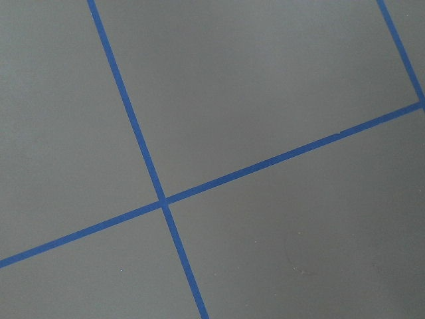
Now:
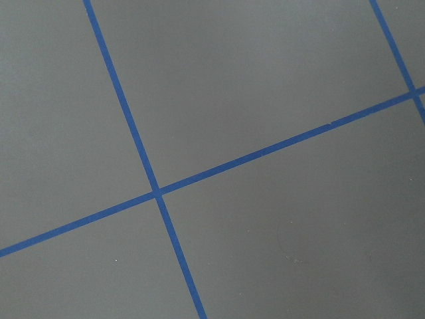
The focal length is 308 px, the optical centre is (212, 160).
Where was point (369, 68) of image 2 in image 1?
[379, 77]
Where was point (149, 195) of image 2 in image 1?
[154, 205]
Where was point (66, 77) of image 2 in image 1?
[70, 83]
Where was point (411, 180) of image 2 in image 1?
[420, 191]
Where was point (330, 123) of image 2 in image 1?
[339, 132]
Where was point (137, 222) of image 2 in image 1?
[142, 232]
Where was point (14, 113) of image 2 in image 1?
[17, 120]
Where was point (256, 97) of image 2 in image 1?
[264, 105]
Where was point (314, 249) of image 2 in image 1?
[322, 260]
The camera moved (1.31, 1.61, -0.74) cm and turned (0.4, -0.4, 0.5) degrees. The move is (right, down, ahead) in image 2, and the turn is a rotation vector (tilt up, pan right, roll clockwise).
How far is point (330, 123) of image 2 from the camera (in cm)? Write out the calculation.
In image 1: (339, 132)
Lens distortion: small
With the camera's turn undone = (339, 132) rotated by (-0.4, 0.4, -0.5) degrees = (341, 133)
Disparity in x = 341 - 330 = 11 px
Pixels from centre = 341 - 212 = 129 px
Depth = (focal length × move right - pixels from centre × move ahead) / disparity = (308 × 1.31 - 129 × (-0.74)) / 11 = (403.48 - (-95.46)) / 11 = 498.94 / 11 = 45.4 cm
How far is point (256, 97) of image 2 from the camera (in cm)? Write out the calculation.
In image 1: (264, 105)
Lens distortion: small
With the camera's turn undone = (264, 105) rotated by (-0.4, 0.4, -0.5) degrees = (266, 107)
Disparity in x = 266 - 256 = 10 px
Pixels from centre = 266 - 212 = 54 px
Depth = (focal length × move right - pixels from centre × move ahead) / disparity = (308 × 1.31 - 54 × (-0.74)) / 10 = (403.48 - (-39.96)) / 10 = 443.44 / 10 = 44.3 cm
